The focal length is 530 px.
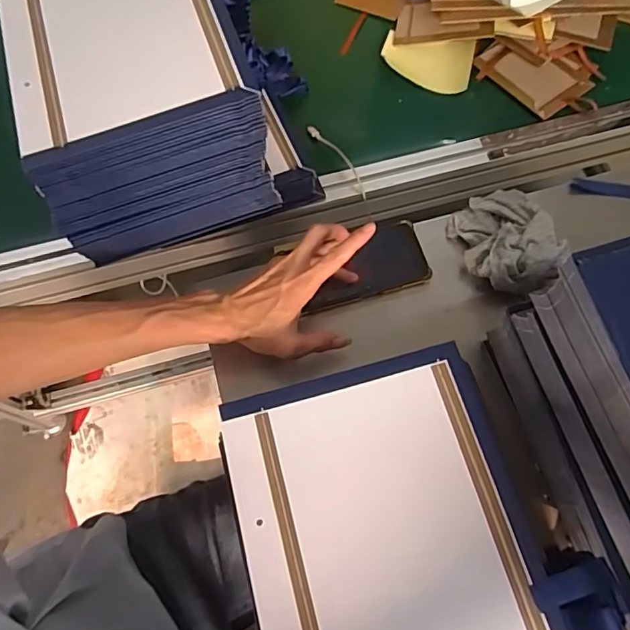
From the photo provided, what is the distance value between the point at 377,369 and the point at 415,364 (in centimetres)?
3.3

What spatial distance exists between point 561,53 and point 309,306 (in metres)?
0.544

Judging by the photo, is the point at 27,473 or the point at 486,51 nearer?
the point at 486,51

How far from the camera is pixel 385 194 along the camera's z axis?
684 mm

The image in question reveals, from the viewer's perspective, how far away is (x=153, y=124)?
0.444 meters

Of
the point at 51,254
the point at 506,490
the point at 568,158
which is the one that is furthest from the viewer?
the point at 568,158

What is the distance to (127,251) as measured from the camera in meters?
0.555

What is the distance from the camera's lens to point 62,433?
1235 mm

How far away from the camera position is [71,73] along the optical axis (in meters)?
0.777

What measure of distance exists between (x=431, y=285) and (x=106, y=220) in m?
0.350

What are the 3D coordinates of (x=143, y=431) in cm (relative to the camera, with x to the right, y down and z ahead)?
(-40.8, 27.5, 126.3)

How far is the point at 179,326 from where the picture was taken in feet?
1.595

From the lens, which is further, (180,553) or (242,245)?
(242,245)

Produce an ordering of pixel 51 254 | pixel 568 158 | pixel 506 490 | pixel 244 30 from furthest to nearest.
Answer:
pixel 568 158, pixel 51 254, pixel 244 30, pixel 506 490

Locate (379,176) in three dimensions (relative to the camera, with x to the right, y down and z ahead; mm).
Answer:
(84, -179, 675)

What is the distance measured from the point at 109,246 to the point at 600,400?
1.550 ft

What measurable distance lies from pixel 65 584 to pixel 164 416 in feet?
2.741

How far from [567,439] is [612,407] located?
2.58 inches

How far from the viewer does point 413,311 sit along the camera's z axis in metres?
0.590

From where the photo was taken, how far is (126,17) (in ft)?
2.374

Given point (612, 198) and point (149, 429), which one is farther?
point (149, 429)

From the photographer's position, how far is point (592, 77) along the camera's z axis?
28.58 inches

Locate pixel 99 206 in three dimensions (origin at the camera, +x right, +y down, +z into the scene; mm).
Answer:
(-203, -103, 495)
